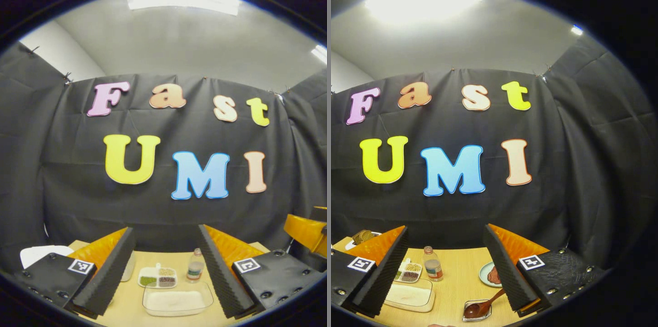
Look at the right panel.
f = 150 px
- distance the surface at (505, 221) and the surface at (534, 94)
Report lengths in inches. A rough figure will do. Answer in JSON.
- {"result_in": 43}
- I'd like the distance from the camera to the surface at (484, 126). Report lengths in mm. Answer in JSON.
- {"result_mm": 912}
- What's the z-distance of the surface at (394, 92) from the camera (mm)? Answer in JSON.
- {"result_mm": 768}
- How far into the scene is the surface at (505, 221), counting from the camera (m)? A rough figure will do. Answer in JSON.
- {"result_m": 0.85}
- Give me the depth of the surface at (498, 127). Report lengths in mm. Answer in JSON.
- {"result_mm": 938}
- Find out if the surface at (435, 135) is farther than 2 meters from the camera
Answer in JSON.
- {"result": false}
